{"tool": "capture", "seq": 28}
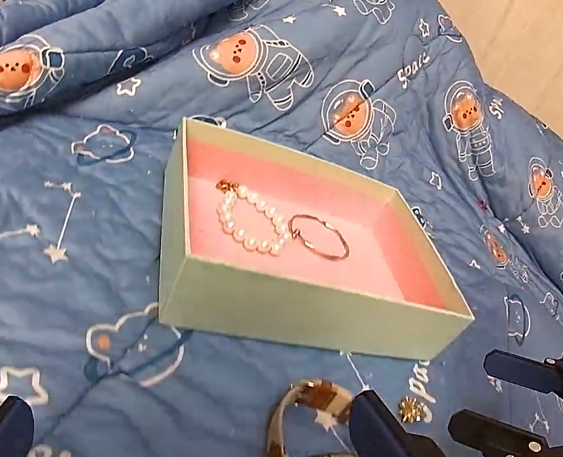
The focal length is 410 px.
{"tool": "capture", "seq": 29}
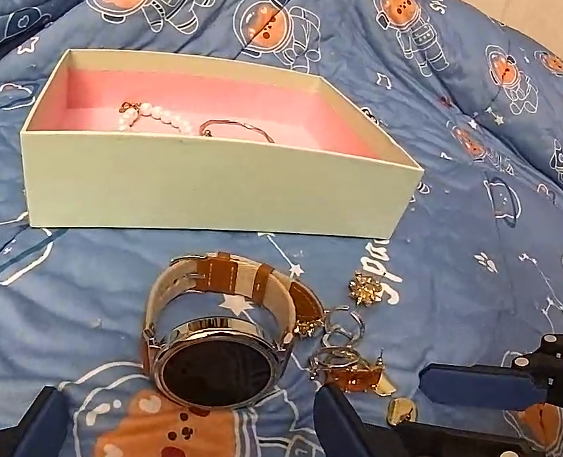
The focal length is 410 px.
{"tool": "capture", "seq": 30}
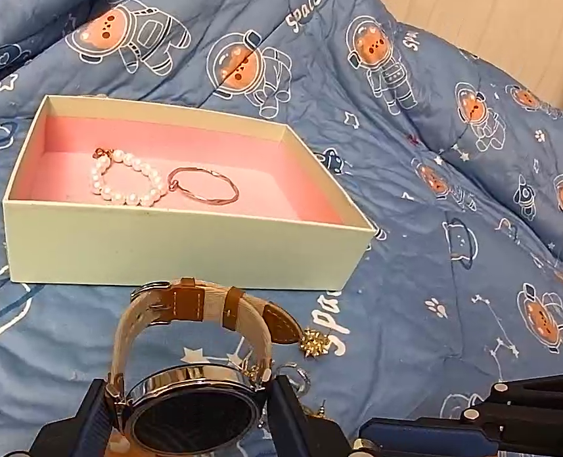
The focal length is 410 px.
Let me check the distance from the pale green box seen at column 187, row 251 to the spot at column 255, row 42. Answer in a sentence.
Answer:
It's about 30.1 cm.
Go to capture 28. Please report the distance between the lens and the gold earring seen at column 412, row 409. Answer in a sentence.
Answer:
The camera is 22.9 cm from the gold earring seen at column 412, row 409.
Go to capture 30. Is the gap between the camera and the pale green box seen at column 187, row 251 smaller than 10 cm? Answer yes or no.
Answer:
no
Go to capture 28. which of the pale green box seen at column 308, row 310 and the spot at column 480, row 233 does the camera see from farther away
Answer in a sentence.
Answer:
I'd go with the spot at column 480, row 233.
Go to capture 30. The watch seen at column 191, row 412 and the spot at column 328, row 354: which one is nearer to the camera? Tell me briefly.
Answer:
Closer: the watch seen at column 191, row 412
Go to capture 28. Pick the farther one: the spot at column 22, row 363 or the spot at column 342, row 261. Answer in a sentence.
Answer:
The spot at column 342, row 261, it's more distant.
